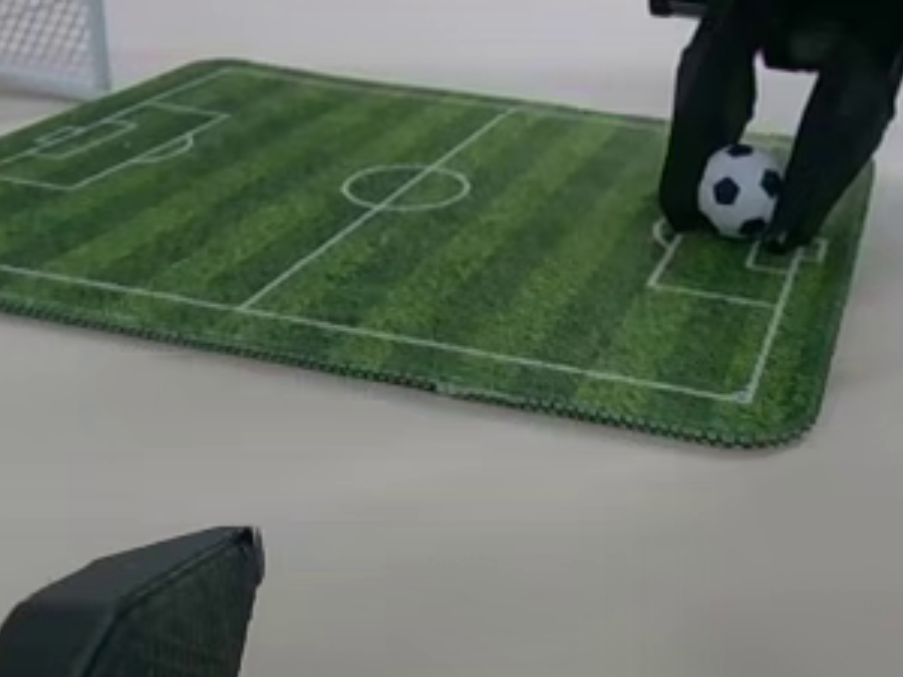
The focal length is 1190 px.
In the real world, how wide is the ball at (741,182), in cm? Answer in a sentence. To grasp the ball at (741,182), the gripper must open about 1.8 centimeters.
